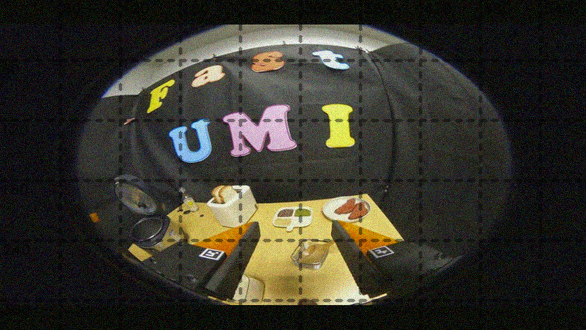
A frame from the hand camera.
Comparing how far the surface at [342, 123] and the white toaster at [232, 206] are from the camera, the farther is the surface at [342, 123].
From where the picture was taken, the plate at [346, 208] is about 53.6 centimeters away.
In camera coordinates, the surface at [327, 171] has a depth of 70.3 centimeters.
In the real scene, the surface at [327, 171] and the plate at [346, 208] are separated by 25.3 centimeters, point to point.
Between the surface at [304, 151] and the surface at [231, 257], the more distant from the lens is the surface at [304, 151].
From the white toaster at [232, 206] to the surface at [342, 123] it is 63.8 centimeters.
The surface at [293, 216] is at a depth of 55.4 centimeters.
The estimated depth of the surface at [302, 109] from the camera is 57.4 centimeters.
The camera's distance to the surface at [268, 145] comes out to 65.3 centimeters.
